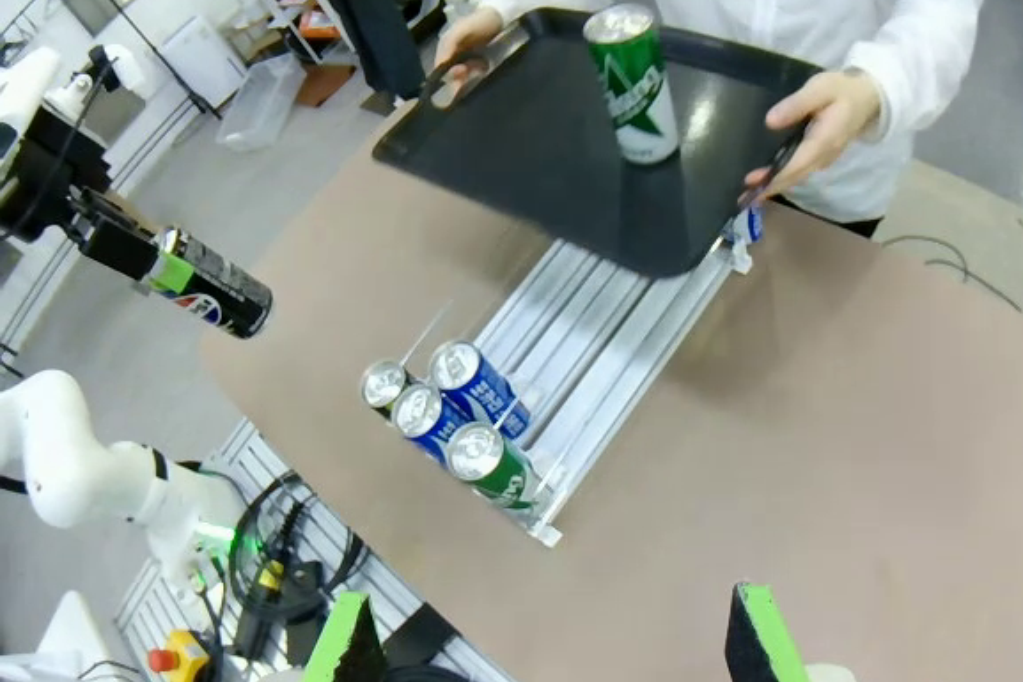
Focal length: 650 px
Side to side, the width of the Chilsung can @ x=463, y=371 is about 4.8 cm.
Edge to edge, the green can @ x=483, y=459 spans 4.8 cm.
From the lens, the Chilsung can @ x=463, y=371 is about 57.2 cm away.
